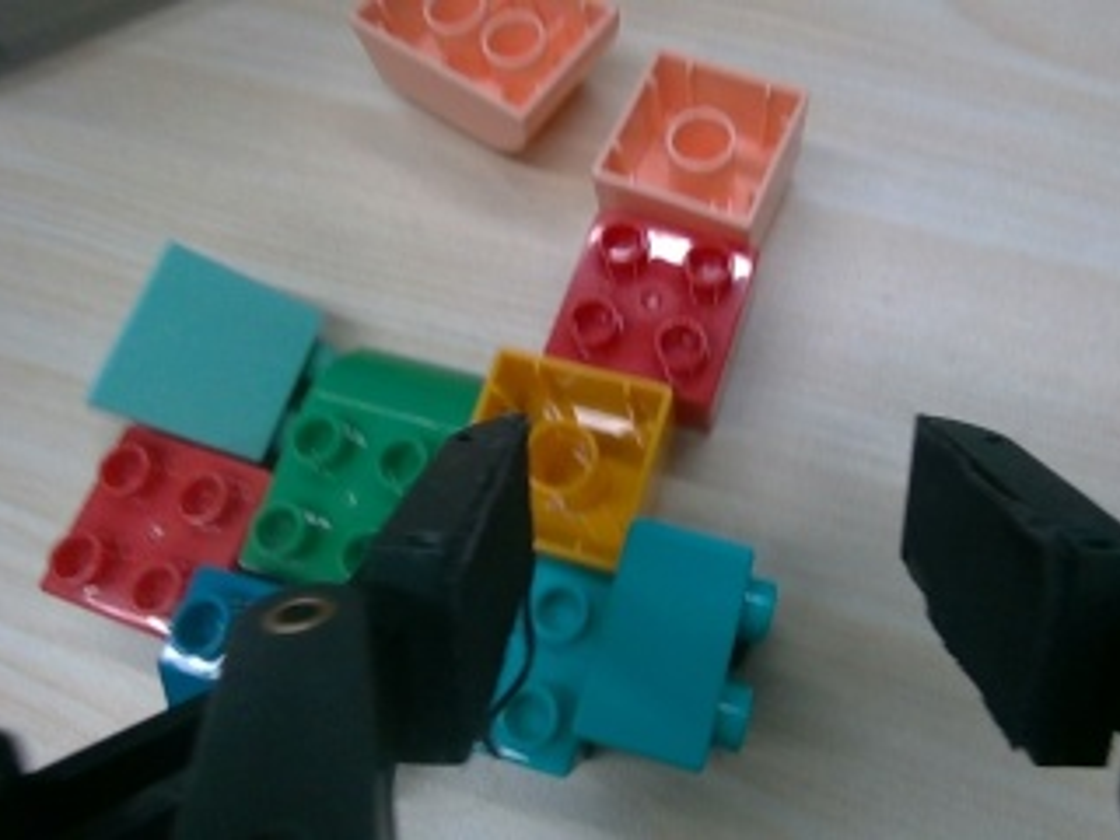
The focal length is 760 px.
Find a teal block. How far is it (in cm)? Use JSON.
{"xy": [204, 369], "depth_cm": 13.6}
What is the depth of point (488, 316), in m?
0.161
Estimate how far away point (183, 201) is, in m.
0.176
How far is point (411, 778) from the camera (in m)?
0.136
